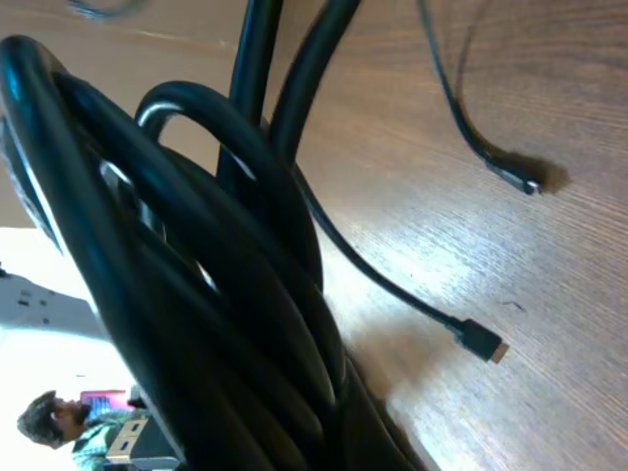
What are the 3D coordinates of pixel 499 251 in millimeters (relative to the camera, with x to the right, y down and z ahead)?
(126, 11, 292)

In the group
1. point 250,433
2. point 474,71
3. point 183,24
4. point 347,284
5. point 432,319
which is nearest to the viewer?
point 250,433

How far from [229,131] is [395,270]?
1.123ft

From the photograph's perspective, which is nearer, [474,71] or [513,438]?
[513,438]

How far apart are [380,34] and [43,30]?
0.675m

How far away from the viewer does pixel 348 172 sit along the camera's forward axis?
0.490 m

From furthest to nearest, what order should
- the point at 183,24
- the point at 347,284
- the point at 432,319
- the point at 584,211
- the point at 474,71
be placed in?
the point at 183,24 → the point at 347,284 → the point at 432,319 → the point at 474,71 → the point at 584,211

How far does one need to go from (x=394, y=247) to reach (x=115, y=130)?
0.355 m

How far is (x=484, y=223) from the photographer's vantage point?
0.304 metres

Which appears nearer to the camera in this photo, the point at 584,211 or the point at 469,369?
the point at 584,211

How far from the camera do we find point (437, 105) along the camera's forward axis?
350 millimetres

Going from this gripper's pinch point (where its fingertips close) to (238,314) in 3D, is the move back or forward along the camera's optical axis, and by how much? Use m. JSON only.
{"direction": "back", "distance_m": 0.025}

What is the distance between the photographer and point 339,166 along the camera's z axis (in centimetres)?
51.1

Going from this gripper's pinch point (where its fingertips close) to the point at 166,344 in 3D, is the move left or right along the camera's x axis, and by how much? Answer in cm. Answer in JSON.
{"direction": "left", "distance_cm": 1.6}

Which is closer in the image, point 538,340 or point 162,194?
point 162,194

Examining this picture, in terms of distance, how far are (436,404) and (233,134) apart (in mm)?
333

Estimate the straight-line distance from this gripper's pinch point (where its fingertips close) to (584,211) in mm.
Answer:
215

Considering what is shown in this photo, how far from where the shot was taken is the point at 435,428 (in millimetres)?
351

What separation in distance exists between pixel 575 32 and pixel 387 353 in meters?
0.298

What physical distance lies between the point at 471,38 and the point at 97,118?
31.8 centimetres

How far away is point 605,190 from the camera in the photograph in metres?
0.228

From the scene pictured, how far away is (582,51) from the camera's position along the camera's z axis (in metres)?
0.239

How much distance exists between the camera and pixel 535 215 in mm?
267

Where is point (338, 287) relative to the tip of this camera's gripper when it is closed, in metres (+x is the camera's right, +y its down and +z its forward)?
(0.032, 0.027, 0.415)

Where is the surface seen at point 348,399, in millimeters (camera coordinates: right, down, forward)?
(6, 28, 74)

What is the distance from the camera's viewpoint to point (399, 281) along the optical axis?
39.8 centimetres

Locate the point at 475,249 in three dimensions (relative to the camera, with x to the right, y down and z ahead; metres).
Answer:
(0.117, 0.010, 0.312)
